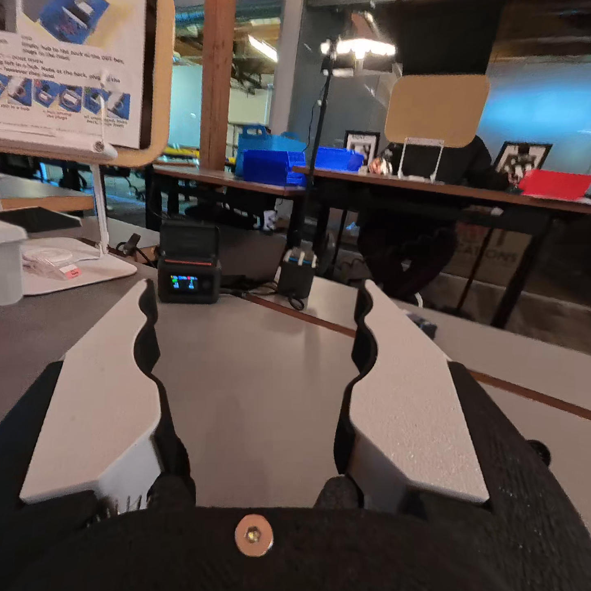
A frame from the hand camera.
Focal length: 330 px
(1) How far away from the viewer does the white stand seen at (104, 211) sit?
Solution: 0.46 m
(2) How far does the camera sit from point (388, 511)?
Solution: 0.07 m
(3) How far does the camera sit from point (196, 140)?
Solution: 4.37 m
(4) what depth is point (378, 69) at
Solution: 1.51 m
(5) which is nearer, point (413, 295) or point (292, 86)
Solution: Point (413, 295)
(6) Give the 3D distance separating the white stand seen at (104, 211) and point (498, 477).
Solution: 0.53 m
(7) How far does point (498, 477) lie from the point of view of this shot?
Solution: 0.07 m
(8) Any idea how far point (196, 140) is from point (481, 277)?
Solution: 3.80 m
